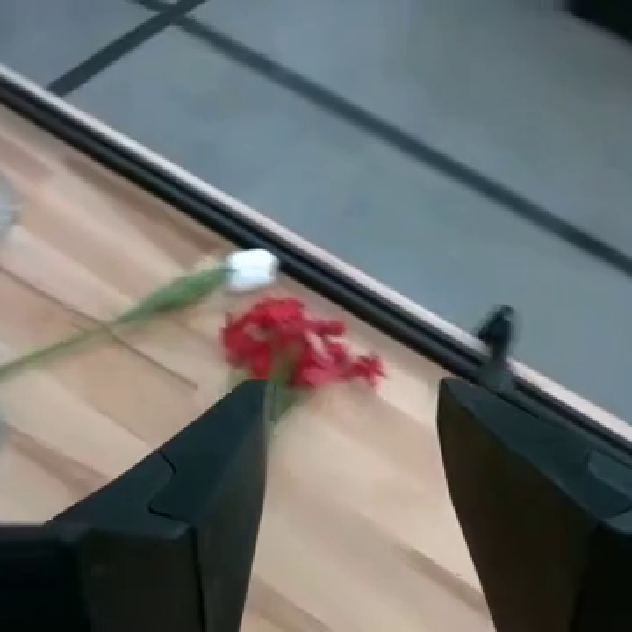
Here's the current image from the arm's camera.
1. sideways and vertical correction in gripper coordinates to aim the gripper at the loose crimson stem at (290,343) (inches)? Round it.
left: 1 inch; down: 5 inches
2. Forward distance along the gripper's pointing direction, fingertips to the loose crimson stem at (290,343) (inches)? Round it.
about 12 inches
